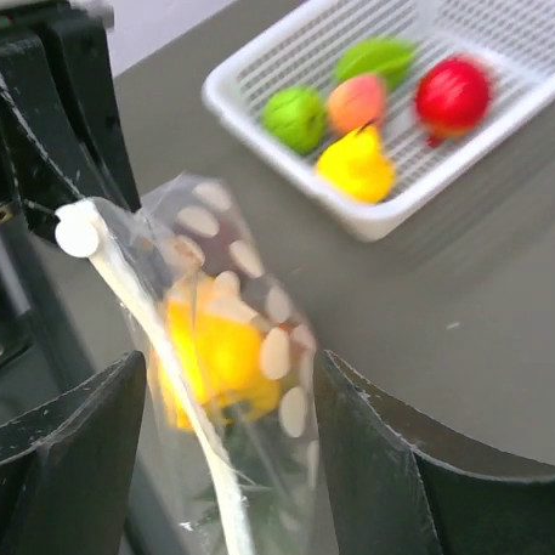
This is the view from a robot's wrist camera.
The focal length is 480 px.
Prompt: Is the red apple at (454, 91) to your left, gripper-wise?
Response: No

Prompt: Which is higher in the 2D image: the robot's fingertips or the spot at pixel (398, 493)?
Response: The robot's fingertips

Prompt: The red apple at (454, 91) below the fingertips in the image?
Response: No

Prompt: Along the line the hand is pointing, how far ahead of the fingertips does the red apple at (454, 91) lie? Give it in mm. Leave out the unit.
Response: 362

